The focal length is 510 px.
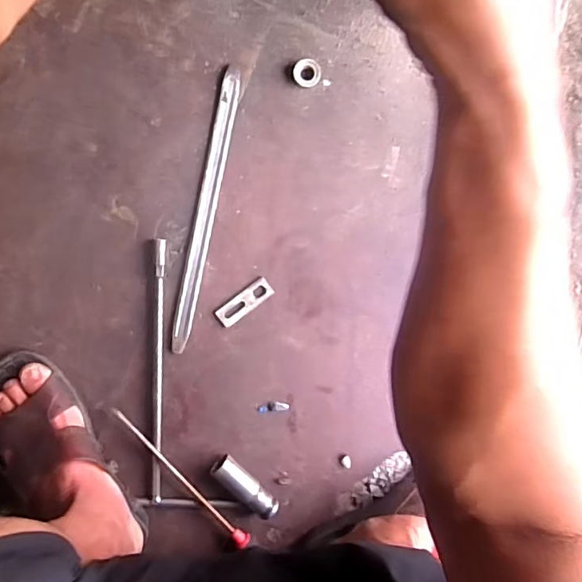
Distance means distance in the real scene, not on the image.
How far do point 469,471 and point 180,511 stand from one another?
1.384ft

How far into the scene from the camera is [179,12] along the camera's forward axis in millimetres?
499

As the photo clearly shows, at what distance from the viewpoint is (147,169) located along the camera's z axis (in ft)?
1.67

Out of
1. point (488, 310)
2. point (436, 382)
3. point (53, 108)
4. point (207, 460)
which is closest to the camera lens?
point (488, 310)

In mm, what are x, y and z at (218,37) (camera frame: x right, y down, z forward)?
(-72, -248, 505)

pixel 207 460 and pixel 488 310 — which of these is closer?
pixel 488 310

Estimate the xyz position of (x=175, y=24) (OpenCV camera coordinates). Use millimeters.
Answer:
(-114, -260, 498)

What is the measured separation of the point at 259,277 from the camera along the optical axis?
53.1 cm

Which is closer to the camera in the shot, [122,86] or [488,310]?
[488,310]

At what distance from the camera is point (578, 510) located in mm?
225

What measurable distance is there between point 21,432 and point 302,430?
28.3 centimetres

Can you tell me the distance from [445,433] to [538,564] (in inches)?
2.41

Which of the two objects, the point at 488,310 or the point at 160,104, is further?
the point at 160,104

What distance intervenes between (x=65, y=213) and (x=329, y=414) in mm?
349

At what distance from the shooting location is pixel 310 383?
56.1cm

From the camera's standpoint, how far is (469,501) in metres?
0.24

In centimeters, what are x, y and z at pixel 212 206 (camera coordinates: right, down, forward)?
(-8.0, -8.5, 51.5)

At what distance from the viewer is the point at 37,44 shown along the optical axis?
1.549 ft

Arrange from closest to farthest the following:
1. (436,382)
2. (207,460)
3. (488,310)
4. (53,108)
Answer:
1. (488,310)
2. (436,382)
3. (53,108)
4. (207,460)

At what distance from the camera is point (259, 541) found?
0.56m

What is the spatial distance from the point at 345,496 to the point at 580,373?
0.40 meters

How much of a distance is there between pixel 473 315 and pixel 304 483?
0.41 m

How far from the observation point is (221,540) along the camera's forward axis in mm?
555
